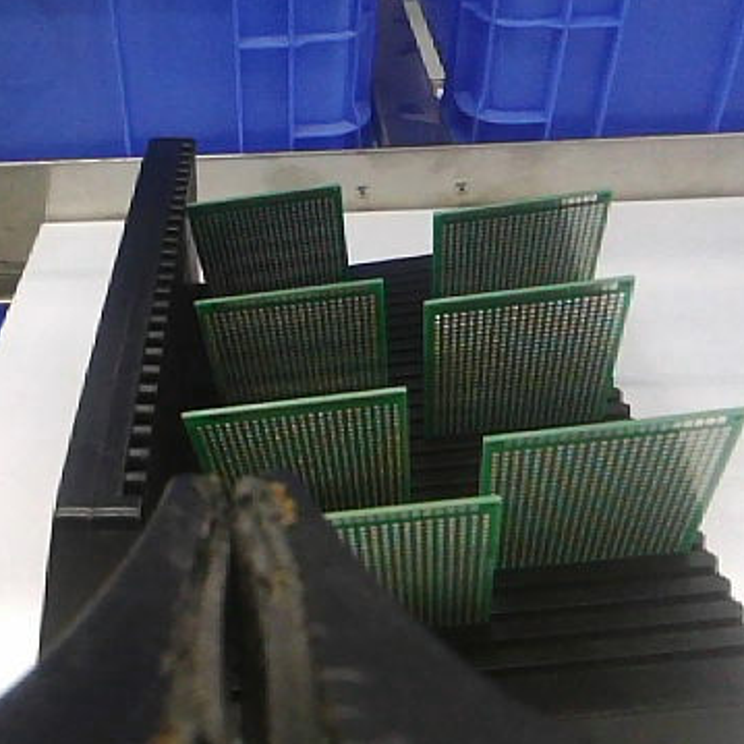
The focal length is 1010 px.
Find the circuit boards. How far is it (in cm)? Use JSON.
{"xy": [527, 347], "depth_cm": 32.1}
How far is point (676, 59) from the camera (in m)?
0.552
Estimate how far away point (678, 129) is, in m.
0.579
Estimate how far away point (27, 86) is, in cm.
55.8
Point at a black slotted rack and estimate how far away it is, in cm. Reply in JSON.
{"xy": [133, 359], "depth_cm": 28.3}
